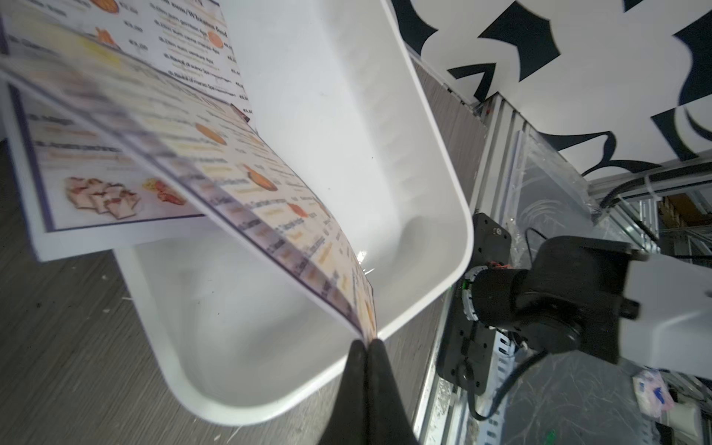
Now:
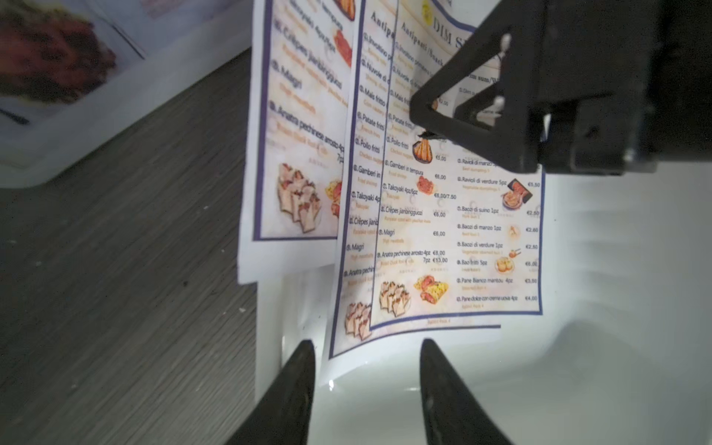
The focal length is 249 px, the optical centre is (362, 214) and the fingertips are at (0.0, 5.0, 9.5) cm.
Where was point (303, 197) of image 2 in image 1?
[109, 195]
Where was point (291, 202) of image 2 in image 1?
[91, 201]
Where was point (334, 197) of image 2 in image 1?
[158, 188]
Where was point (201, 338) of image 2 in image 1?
[69, 344]
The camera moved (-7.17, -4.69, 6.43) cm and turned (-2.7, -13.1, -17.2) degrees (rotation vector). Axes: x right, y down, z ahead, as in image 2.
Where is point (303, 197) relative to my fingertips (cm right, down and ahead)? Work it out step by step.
Match in image 1: (109, 195)
Lens distortion: small
With the camera's turn undone = (109, 195) rotated by (2.7, 13.1, 17.2) degrees = (217, 133)
Shift in x = 217 - 303 = -86 px
Pixels from centre = 217 - 362 = -145 px
Depth = (focal length * move right - pixels from centre * move ahead) / shift = (249 * (-7.17) - (-145) * 6.43) / (-86) = (-1785.33 - (-932.35)) / (-86) = -852.98 / (-86) = 9.9 cm
Right of the camera = (x - centre x) * depth / focal length = (303 - 362) * 9.9 / 249 = -2.3 cm
Down from the camera = (y - centre y) * depth / focal length = (197 - 214) * 9.9 / 249 = -0.7 cm
From the fingertips = (right, down, depth) - fingertips = (-2.3, -0.7, 9.9) - (0.0, 5.0, 9.5) = (-2.3, -5.7, 0.4) cm
Between the fingers? no
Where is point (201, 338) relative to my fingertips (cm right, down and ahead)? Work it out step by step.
Match in image 1: (69, 344)
Lens distortion: small
With the camera's turn undone = (69, 344) rotated by (2.7, 13.1, 17.2) degrees = (163, 241)
Shift in y = 241 - 338 = -97 px
Pixels from centre = 241 - 214 = 27 px
Depth = (focal length * move down - pixels from centre * move ahead) / shift = (249 * (-4.69) - 27 * 6.43) / (-97) = (-1167.81 - 173.61) / (-97) = -1341.42 / (-97) = 13.8 cm
Right of the camera ≈ -8.9 cm
Down from the camera ≈ 6.5 cm
From the fingertips = (right, down, depth) - fingertips = (-8.9, 6.5, 13.8) - (0.0, 5.0, 9.5) = (-8.9, 1.5, 4.3) cm
Between the fingers? no
